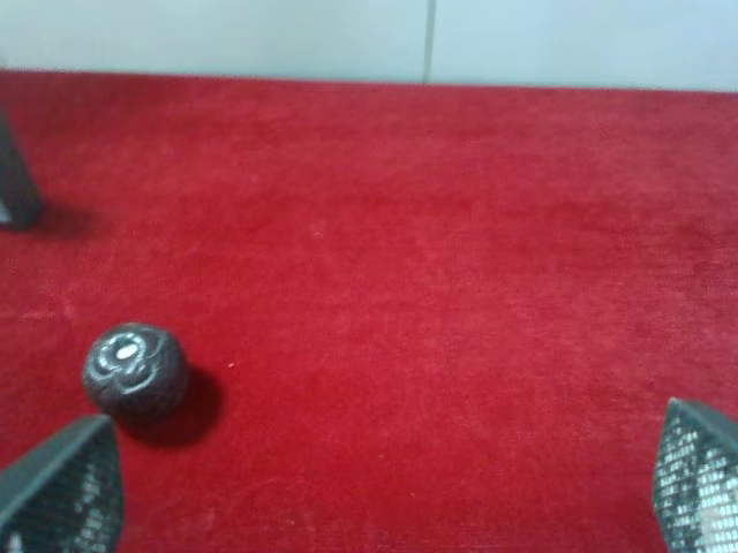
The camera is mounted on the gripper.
Where in the image can you see the small maroon ball?
(135,370)
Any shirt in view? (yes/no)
No.
How far is pixel (675,336) from me, looking through this camera in centimetres?
46.8 centimetres.
How far does the camera sit from pixel (106,274) in centimetres?
50.5 centimetres.
